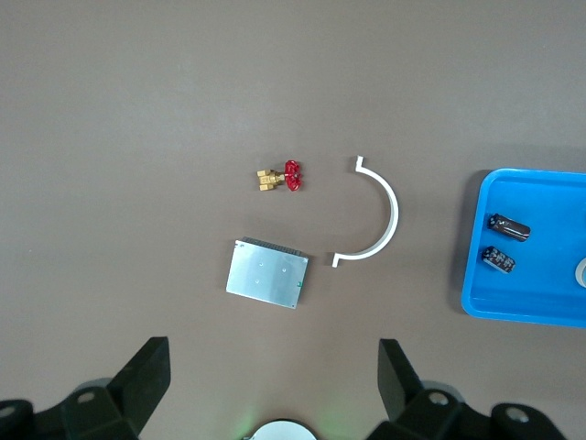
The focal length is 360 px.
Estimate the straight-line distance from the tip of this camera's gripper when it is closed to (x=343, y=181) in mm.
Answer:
489

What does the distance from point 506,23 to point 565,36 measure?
0.305 ft

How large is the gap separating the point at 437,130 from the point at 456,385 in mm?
484

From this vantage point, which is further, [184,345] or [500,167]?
[184,345]

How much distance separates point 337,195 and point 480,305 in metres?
0.32

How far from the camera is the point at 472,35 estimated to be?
22.31 inches

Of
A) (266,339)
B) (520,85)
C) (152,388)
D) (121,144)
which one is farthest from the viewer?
(266,339)

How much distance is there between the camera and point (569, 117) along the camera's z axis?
1.902ft

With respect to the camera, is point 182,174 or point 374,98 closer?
point 374,98

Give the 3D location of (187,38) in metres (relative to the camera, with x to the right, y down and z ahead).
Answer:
(-0.184, -0.314, 0.596)

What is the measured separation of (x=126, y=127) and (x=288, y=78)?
0.30 metres

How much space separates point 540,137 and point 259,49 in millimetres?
494

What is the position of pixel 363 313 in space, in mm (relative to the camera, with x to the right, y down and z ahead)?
(126, 170, 668)

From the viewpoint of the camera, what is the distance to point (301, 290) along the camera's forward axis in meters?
0.67

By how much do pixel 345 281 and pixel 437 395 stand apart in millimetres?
559

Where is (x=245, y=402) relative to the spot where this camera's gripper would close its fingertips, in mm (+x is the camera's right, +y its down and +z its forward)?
(-92, 303, 557)

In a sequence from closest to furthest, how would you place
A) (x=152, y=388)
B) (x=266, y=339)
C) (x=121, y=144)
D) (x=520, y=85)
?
(x=152, y=388)
(x=520, y=85)
(x=121, y=144)
(x=266, y=339)

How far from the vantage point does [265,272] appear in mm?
625

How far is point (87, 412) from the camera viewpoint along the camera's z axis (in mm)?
97

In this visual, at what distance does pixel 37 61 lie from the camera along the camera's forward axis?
62.0cm

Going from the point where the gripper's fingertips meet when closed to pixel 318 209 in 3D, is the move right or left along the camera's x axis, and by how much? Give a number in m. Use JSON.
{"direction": "right", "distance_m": 0.050}

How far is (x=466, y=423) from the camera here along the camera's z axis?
0.10 m

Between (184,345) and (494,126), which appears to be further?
(184,345)

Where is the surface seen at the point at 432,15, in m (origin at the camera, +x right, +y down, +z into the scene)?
(0.220, -0.335, 0.565)

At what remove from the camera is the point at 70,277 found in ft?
2.28

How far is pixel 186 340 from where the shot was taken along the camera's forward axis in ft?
2.31

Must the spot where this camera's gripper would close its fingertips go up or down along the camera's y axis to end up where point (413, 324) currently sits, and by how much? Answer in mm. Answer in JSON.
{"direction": "down", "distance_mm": 126}
